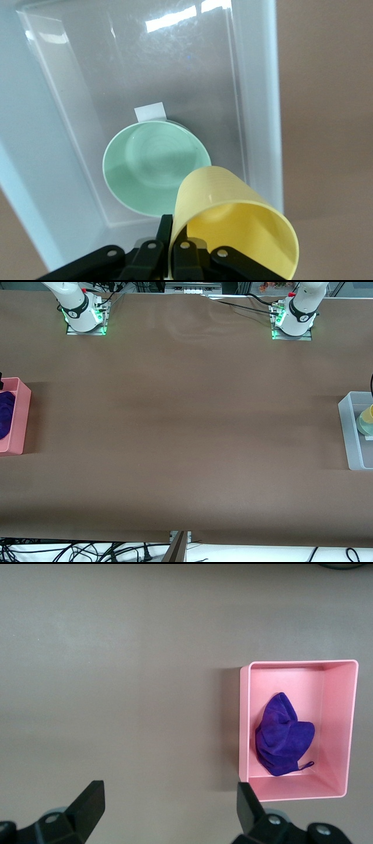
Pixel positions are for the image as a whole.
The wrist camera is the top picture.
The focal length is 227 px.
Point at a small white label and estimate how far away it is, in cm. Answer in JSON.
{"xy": [149, 113], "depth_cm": 27.2}
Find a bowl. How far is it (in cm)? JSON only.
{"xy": [151, 169], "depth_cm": 30.1}
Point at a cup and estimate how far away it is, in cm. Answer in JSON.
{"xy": [233, 216], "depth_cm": 19.7}
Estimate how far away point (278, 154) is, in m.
0.23
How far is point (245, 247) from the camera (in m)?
0.17
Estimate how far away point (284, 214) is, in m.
0.33
